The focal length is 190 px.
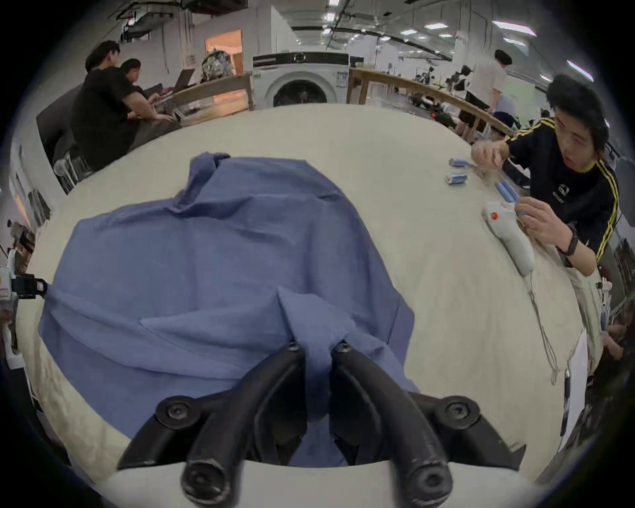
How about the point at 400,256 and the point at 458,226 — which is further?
the point at 458,226

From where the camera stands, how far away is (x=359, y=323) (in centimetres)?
13.5

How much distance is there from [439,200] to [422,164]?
11.7 centimetres

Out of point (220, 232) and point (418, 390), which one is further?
point (220, 232)

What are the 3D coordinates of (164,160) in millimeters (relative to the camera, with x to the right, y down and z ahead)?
(-392, -239, 336)

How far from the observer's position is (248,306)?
0.118 m

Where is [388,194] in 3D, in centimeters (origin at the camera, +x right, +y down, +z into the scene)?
(9.7, -8.1, 23.5)

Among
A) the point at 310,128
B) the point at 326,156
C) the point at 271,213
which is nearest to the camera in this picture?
the point at 271,213

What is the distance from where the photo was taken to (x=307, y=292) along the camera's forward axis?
0.150 metres

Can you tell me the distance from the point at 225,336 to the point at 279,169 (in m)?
0.194

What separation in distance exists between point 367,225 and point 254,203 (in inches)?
4.93

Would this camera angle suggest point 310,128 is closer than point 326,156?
No

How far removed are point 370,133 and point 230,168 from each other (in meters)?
0.352

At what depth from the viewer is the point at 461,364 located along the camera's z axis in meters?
0.112

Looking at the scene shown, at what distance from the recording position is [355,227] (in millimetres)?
180

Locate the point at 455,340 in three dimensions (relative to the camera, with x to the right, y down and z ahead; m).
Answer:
(0.122, 0.076, 0.125)

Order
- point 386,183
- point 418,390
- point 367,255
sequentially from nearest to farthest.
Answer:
point 418,390 < point 367,255 < point 386,183

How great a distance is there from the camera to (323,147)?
316 mm

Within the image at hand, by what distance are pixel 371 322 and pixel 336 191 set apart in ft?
0.473

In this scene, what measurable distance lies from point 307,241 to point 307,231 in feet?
0.039

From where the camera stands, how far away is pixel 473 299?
0.482 ft

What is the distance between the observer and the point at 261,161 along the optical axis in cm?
22.1

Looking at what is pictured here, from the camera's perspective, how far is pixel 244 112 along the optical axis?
0.579 meters
